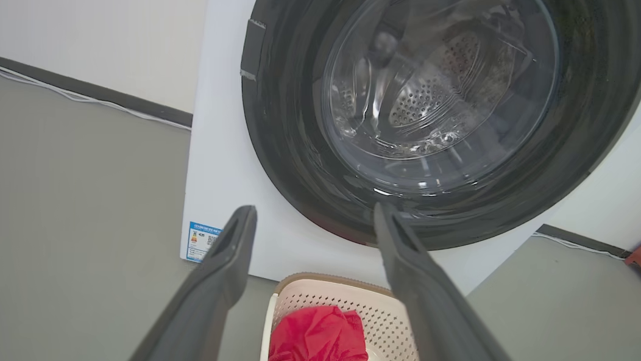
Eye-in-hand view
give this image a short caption gripper facing a washing machine
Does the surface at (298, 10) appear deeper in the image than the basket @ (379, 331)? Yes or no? No.
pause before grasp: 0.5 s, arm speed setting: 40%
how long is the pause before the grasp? 0.5 s
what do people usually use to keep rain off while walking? an umbrella
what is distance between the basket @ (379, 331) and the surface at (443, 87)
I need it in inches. About 18.2 inches.
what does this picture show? it shows a gripper's view of a front-loading washing machine with a light basket of red cloth in front of it.
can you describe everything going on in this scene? a white front-loading washing machine with a dark round door stands on a grey floor, seen at a tilt. below it is a pale basket with small holes, holding some bright red fabric. two dark gripper fingers reach in from the bottom of the view.
